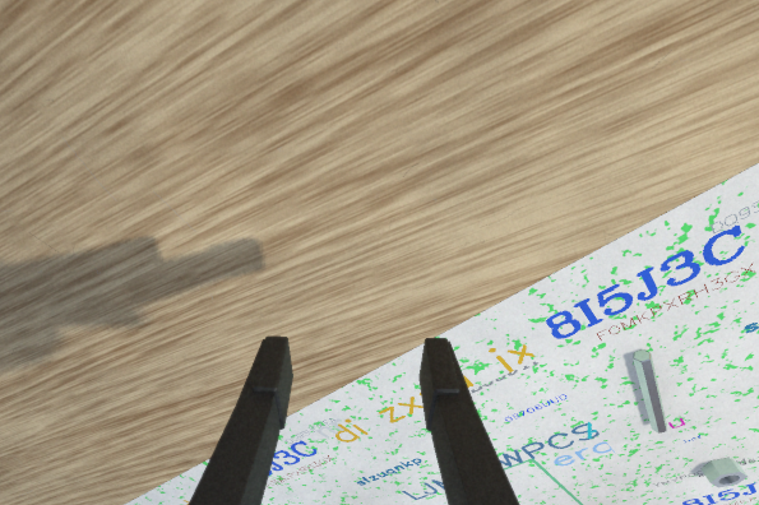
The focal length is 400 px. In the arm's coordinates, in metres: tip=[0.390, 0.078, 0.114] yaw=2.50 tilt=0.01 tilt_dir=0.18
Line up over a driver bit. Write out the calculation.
Driver bit: pixel (649, 390)
Spot straight below the gripper: (358, 217)
Error right in the image ≈ 0.159 m
Error up in the image ≈ -0.099 m
Image right, in the arm's axes = (cos(yaw), sin(yaw)) = (cos(2.50), sin(2.50)) = (-0.801, 0.598)
Image up, in the arm's axes = (-sin(yaw), cos(yaw)) = (-0.598, -0.801)
Move = error right * image right + error up * image up = 0.159 * (-0.801, 0.598) + (-0.099) * (-0.598, -0.801) = (-0.068, 0.174) m
Goal = tip + move = (0.390, 0.078) + (-0.068, 0.174) = (0.322, 0.252) m
Length of the move = sqrt((-0.068)^2 + 0.174^2) = 0.187 m
Lined up to begin with (within 0.02 m)? 0.187 >= 0.02, so no
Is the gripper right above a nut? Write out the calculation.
Nut: pixel (723, 472)
Spot straight below the gripper: (358, 217)
Error right in the image ≈ 0.245 m
Error up in the image ≈ -0.181 m
Image right, in the arm's axes = (cos(yaw), sin(yaw)) = (cos(2.50), sin(2.50)) = (-0.801, 0.598)
Image up, in the arm's axes = (-sin(yaw), cos(yaw)) = (-0.598, -0.801)
Move = error right * image right + error up * image up = 0.245 * (-0.801, 0.598) + (-0.181) * (-0.598, -0.801) = (-0.088, 0.291) m
Goal = tip + move = (0.390, 0.078) + (-0.088, 0.291) = (0.302, 0.369) m
Length of the move = sqrt((-0.088)^2 + 0.291^2) = 0.304 m
Lined up (within 0.02 m)? 0.304 >= 0.02, so no
